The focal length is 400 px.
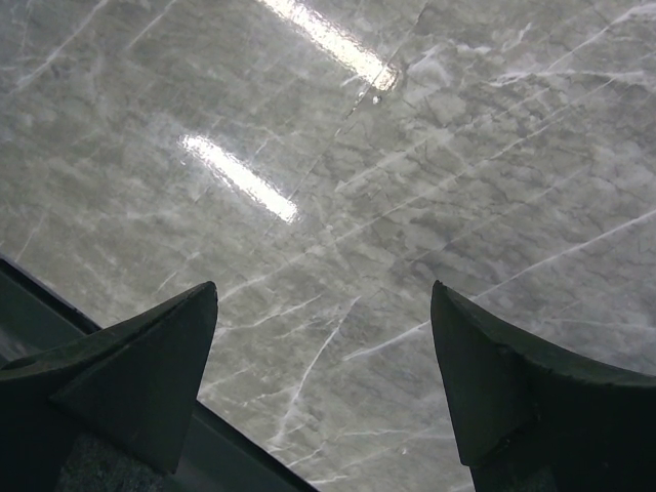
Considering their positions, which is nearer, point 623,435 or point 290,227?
point 623,435

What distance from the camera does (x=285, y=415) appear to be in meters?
0.302

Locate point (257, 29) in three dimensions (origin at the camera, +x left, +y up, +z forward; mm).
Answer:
(48, 131, 244)

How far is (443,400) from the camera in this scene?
281mm

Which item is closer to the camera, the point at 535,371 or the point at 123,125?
the point at 535,371

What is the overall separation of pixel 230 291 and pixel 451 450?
196 mm

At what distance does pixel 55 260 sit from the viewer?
30.2 cm

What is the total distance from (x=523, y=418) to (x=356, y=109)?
0.208 metres

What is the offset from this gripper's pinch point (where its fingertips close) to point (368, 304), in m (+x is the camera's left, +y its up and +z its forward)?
(-0.027, -0.023, 0.124)

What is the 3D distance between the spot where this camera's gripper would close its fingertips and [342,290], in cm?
12.5

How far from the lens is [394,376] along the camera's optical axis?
0.282 meters

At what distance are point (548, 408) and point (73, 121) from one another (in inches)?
12.64

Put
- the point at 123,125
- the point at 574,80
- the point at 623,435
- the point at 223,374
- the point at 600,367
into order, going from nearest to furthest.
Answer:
the point at 623,435
the point at 600,367
the point at 574,80
the point at 123,125
the point at 223,374

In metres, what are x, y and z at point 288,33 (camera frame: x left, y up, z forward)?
(0.029, 0.127, 0.242)

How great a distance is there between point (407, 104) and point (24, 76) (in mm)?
260

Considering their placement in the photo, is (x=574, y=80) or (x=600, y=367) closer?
(x=600, y=367)

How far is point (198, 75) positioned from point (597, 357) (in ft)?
1.031

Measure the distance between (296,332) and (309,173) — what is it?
11.1 cm

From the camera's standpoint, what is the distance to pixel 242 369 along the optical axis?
0.299 meters

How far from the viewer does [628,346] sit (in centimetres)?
25.4

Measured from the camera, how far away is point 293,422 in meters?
0.302

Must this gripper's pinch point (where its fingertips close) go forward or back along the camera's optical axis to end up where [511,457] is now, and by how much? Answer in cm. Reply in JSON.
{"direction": "back", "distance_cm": 6.9}

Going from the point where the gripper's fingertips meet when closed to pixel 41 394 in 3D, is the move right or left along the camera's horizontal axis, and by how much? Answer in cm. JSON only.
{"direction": "left", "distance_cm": 4.0}

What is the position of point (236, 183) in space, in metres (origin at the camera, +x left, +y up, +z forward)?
(0.066, 0.040, 0.268)

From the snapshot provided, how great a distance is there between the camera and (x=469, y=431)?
10.4cm

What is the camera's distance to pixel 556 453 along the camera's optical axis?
0.065 meters

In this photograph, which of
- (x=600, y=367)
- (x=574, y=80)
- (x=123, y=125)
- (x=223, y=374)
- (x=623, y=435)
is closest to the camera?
(x=623, y=435)
